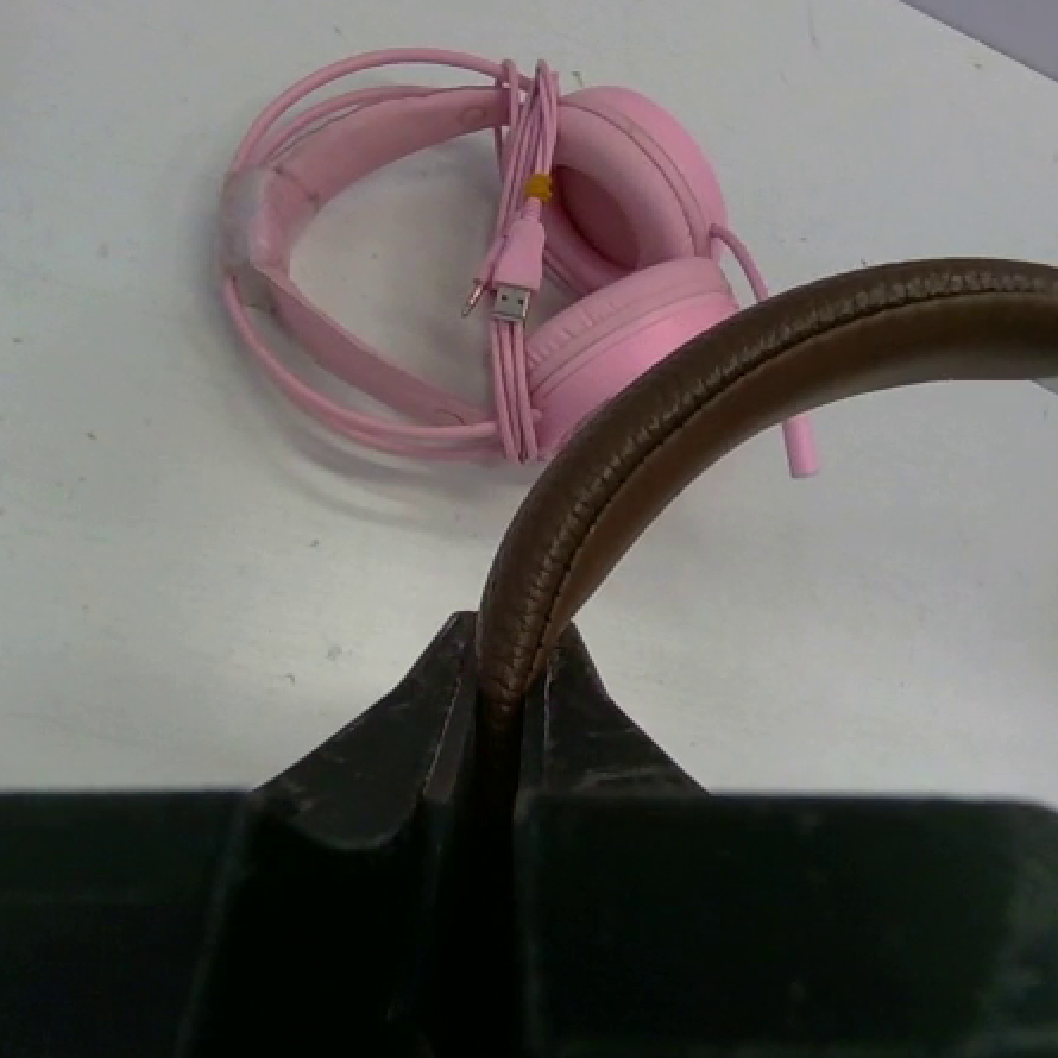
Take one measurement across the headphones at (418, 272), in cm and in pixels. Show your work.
Physical size ~ 18.5 cm
Edge pixels: (274, 381), (649, 100)
Apparent size = sqrt((649 - 274)**2 + (381 - 100)**2) = 469 px
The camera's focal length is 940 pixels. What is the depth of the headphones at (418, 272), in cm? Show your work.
Distance = focal length * physical size / apparent size = 940 * 18.5 / 469 = 37.1 cm
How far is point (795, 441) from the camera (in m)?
0.359
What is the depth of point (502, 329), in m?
0.355
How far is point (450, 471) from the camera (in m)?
0.411
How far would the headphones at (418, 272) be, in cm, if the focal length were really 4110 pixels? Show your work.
Distance = focal length * physical size / apparent size = 4110 * 18.5 / 469 = 162.1 cm
